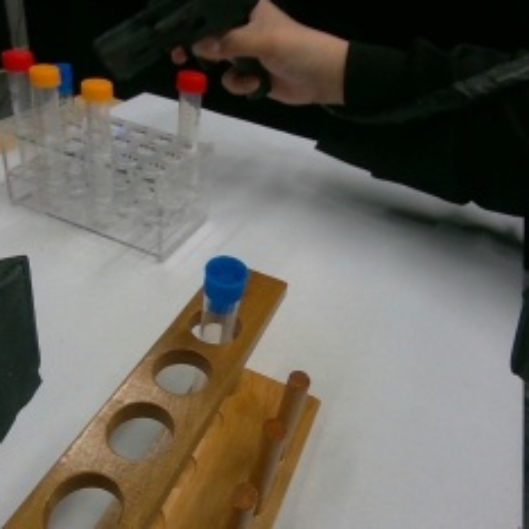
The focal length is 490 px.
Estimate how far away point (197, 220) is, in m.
0.432
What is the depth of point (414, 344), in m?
0.338
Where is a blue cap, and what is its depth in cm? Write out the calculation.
Location: (227, 272)
Edges: (226, 256), (226, 310)
Apparent size = 310 - 256 = 54 px
Actual size ≈ 2.0 cm
Depth = focal length * actual size / apparent size = 490 * 2.0 / 54 = 18.1 cm
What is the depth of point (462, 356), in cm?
33.4
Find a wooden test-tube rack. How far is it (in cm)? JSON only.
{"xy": [209, 480], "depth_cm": 22.6}
